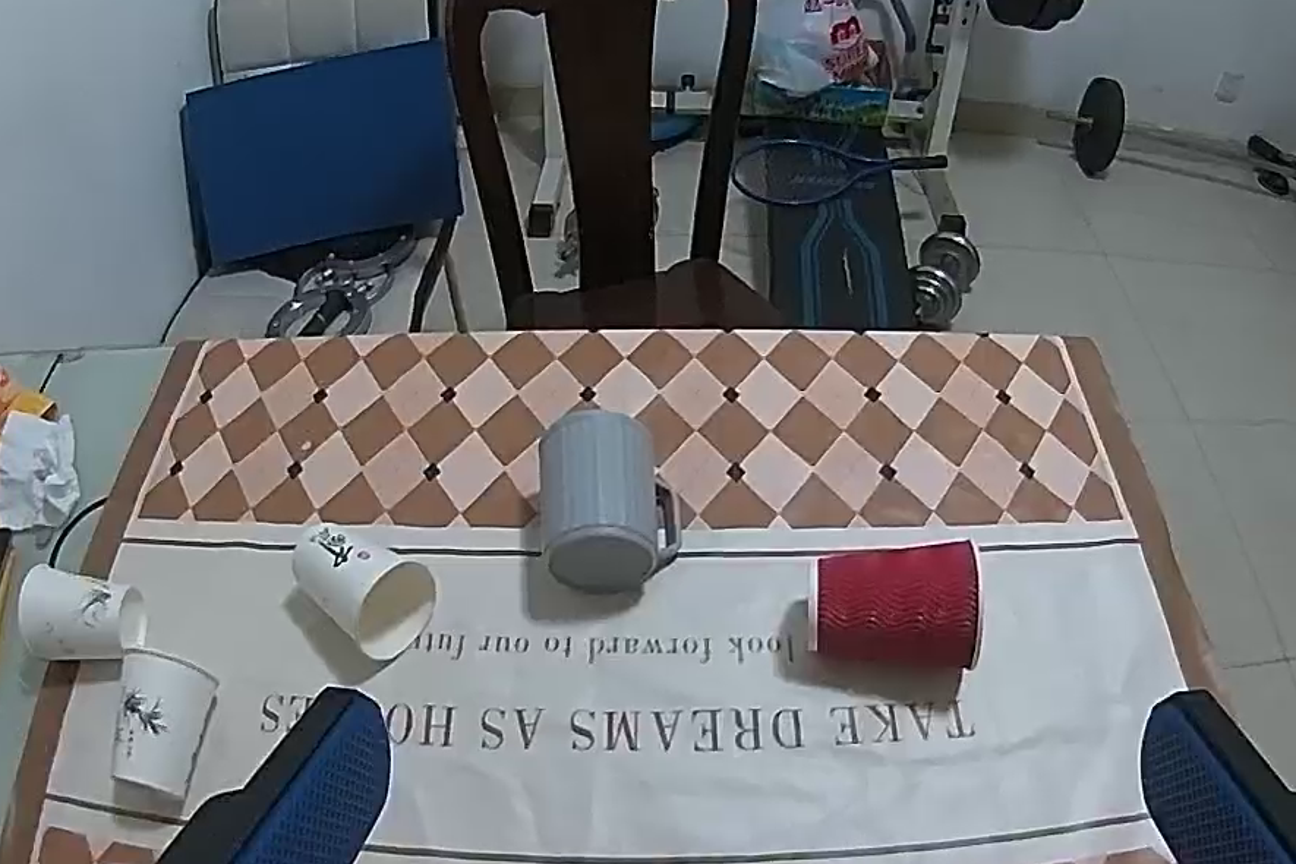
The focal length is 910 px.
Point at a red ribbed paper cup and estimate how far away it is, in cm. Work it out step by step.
Position in the image: (899, 605)
Endpoints: (813, 606), (980, 606)
Size in the image = 980 - 813 = 167 px
Actual size ~ 10.6 cm
Distance = focal length * actual size / size in the image = 910 * 10.6 / 167 = 57.8 cm
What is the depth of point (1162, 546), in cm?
69.2
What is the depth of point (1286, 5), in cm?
228.4
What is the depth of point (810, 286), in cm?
182.3
